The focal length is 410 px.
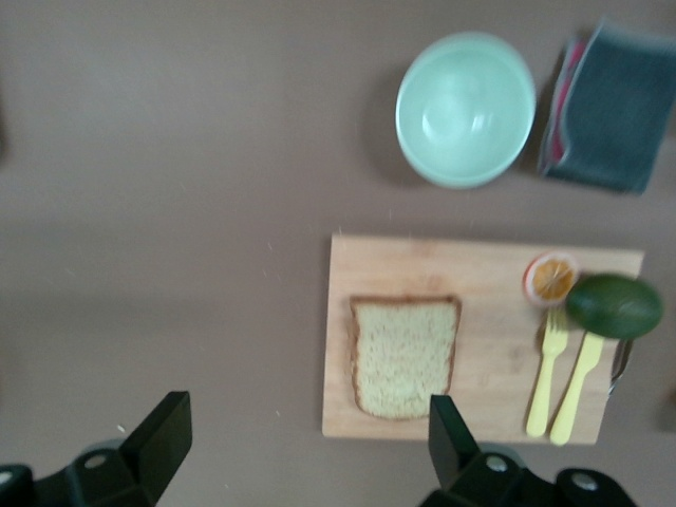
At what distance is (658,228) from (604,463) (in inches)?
11.66

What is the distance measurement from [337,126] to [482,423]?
37.1cm

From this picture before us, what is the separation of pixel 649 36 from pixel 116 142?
0.524 metres

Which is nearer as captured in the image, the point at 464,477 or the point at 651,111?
the point at 464,477

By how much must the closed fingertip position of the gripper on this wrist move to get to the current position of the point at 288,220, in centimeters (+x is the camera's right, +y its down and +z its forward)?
(-4.3, -9.6, 26.1)

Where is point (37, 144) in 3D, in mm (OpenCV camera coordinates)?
(-301, -111, 402)

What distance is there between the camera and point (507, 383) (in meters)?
0.461

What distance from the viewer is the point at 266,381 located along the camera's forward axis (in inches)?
18.52

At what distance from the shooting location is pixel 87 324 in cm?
45.0

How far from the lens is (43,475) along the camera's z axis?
498 mm

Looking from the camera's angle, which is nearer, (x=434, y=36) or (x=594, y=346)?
(x=434, y=36)

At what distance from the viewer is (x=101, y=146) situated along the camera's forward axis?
0.404m

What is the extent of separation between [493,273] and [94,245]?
0.421 metres

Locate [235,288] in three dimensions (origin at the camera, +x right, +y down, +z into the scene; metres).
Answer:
(-0.114, 0.036, 0.442)

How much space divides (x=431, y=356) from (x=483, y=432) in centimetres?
12.6

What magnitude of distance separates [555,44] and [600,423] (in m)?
0.422

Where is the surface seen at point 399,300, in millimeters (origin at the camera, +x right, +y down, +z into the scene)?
(63, 48, 433)

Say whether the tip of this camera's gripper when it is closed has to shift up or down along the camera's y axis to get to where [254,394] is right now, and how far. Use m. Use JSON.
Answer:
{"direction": "down", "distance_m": 0.102}

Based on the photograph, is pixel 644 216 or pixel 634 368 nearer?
pixel 644 216

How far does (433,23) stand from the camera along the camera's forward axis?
381mm

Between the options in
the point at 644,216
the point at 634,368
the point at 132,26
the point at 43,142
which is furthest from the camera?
the point at 634,368

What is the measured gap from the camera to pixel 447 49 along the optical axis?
1.133 ft

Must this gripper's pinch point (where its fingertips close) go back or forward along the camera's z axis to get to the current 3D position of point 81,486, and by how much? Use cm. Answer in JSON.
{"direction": "back", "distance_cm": 6.7}

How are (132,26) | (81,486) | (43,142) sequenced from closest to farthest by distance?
1. (81,486)
2. (132,26)
3. (43,142)

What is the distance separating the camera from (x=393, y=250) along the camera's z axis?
0.420m

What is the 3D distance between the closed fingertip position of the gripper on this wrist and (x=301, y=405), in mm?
337

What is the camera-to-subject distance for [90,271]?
43.5 centimetres
